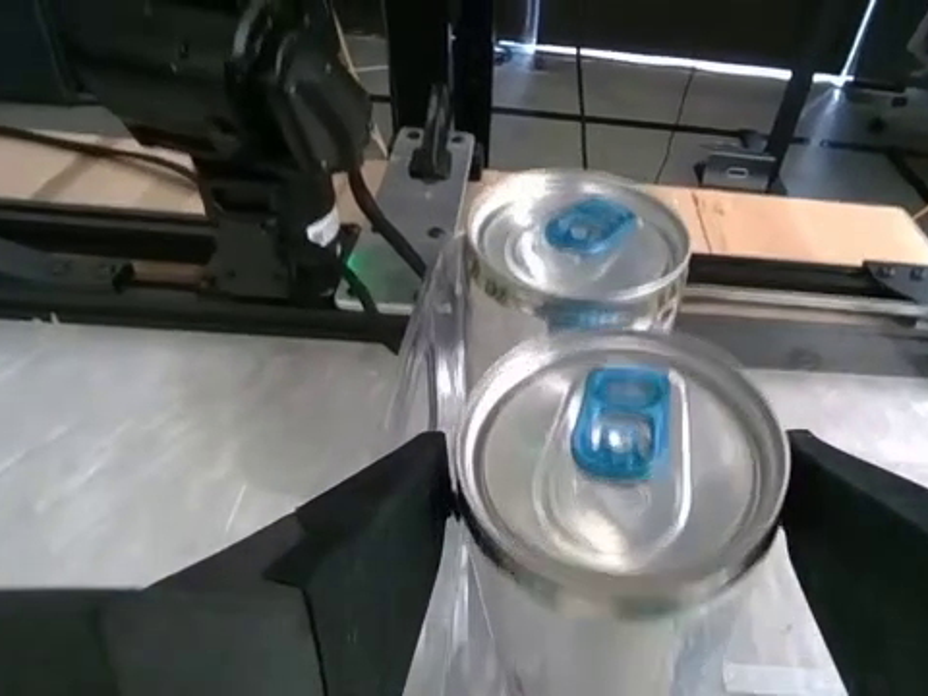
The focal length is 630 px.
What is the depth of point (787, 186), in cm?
243.4
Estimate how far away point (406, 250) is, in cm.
31.7
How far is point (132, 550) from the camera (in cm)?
22.6
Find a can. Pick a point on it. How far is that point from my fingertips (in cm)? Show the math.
Where the fingertips would meet: at (618, 457), depth ≈ 10.9 cm
Can: at (617, 464), depth ≈ 9.3 cm
Forward = object depth - fingertip depth = 9.3 - 10.9 = -1.6 cm
Right of the fingertips ≈ -0.2 cm
Down from the fingertips ≈ -0.1 cm
Distance = √(forward² + right² + down²) = √((-1.6)² + (-0.2)² + (-0.1)²) = 1.6 cm
